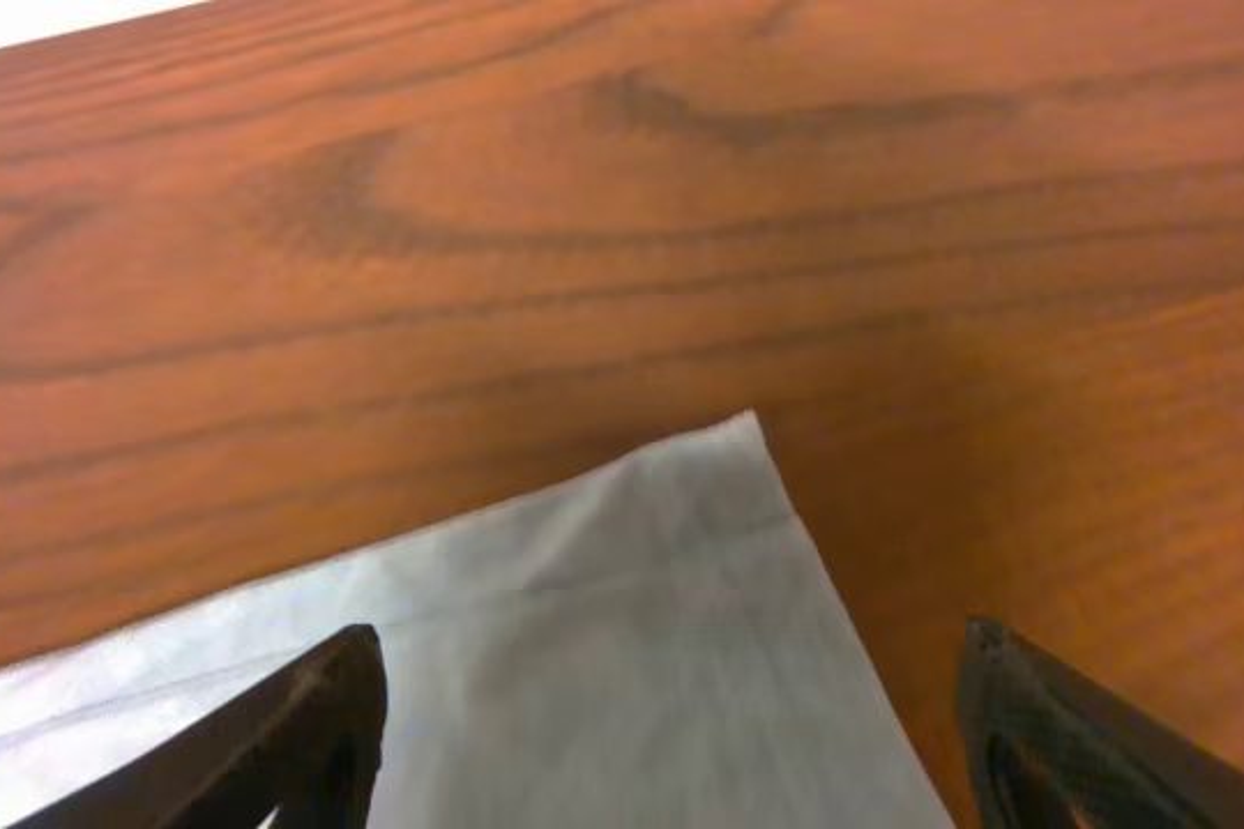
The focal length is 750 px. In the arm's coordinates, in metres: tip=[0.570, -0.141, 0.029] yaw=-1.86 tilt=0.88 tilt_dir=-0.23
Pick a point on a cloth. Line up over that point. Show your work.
Cloth: at (625, 622)
Spot straight below the gripper: (676, 705)
Offset right in the image ≈ -0.008 m
Offset up in the image ≈ 0.013 m
Image right, in the arm's axes = (cos(yaw), sin(yaw)) = (cos(-1.86), sin(-1.86)) = (-0.285, -0.958)
Image up, in the arm's axes = (-sin(yaw), cos(yaw)) = (0.958, -0.285)
Move = offset right × image right + offset up × image up = -0.008 × (-0.285, -0.958) + 0.013 × (0.958, -0.285) = (0.015, 0.004) m
Goal = tip + move = (0.570, -0.141) + (0.015, 0.004) = (0.585, -0.137) m
Length of the move = √(0.015² + 0.004²) = 0.016 m
Lined up before the move (within 0.02 m)? 0.016 < 0.02, so yes
